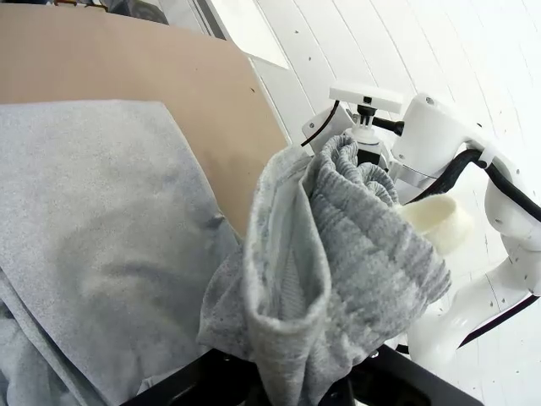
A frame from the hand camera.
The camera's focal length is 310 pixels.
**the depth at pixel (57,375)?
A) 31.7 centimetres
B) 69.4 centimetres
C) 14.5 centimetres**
C) 14.5 centimetres

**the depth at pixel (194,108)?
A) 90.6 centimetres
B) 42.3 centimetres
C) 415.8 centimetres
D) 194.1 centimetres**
B) 42.3 centimetres

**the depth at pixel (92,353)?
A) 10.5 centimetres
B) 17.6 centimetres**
B) 17.6 centimetres

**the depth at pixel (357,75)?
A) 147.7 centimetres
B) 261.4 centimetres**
A) 147.7 centimetres

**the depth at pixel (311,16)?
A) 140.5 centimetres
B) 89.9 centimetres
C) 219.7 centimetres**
A) 140.5 centimetres

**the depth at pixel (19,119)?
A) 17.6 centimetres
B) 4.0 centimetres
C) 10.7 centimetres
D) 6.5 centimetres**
A) 17.6 centimetres

